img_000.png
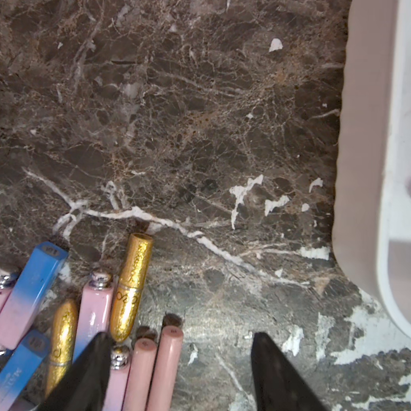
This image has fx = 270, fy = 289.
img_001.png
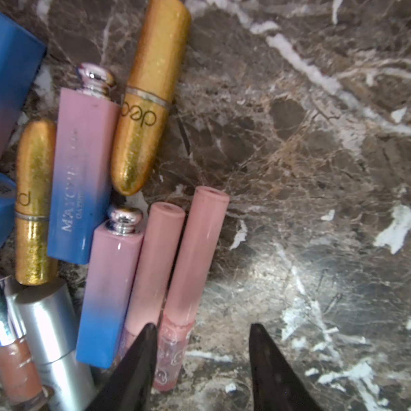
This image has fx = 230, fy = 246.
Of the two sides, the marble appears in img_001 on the right.
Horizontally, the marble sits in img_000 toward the left.
